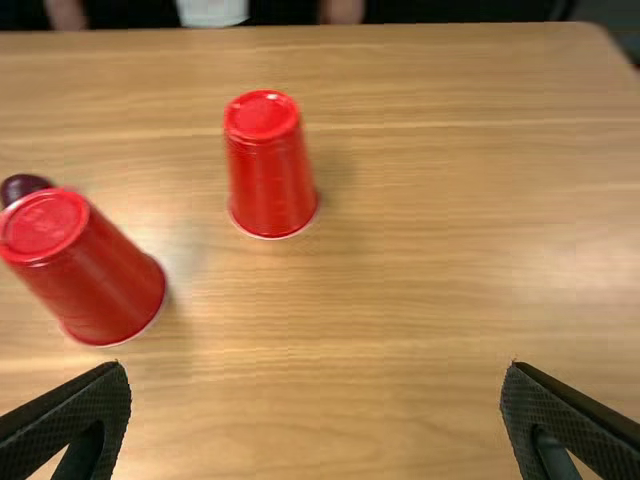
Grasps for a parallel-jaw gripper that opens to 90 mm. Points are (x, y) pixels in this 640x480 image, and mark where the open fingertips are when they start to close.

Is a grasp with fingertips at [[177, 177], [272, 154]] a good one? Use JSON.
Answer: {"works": false, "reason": "finger_hits_object"}

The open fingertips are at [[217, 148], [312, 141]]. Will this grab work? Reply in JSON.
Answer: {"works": true}

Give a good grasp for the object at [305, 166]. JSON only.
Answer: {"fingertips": [[213, 158], [317, 144]]}

